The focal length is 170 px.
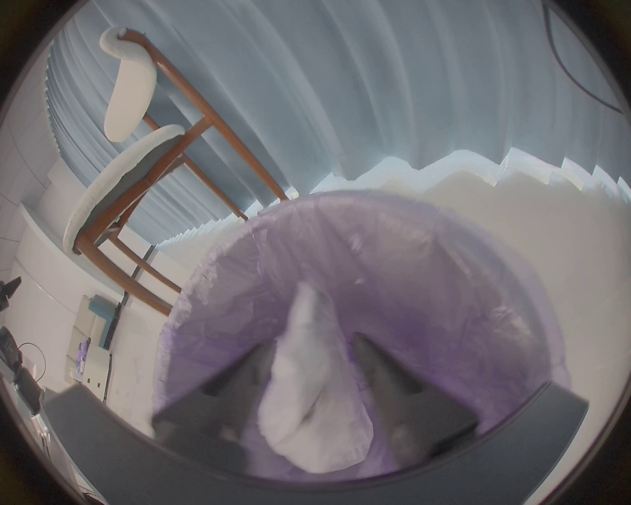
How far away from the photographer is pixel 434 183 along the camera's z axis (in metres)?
0.350

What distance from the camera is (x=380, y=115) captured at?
13.21 inches

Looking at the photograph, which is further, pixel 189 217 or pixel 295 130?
pixel 189 217

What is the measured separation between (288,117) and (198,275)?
0.467 meters

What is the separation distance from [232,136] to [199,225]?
92.7 cm

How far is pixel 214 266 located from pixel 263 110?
442mm

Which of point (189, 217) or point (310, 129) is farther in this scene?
point (189, 217)

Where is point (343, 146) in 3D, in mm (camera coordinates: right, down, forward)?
(74, -265, 379)

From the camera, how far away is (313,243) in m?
0.124

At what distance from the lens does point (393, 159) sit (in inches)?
16.97

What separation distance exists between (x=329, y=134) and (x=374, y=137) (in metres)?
0.133

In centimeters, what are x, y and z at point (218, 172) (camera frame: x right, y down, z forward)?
(-38.2, -31.6, 58.0)

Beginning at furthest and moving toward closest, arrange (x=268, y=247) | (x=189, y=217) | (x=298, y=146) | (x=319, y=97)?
(x=189, y=217)
(x=298, y=146)
(x=319, y=97)
(x=268, y=247)

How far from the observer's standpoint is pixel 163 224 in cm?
123.5

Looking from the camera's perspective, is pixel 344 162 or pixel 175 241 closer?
pixel 344 162

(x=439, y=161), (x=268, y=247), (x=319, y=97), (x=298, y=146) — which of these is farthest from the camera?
(x=298, y=146)

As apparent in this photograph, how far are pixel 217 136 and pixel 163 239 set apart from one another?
1.968 metres

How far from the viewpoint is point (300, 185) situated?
20.62 inches

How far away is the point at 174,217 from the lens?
3.482 ft

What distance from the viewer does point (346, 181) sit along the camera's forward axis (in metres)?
0.486

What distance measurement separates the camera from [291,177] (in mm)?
497

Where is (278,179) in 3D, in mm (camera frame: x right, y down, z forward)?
(-122, -249, 549)

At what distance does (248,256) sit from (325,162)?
471mm
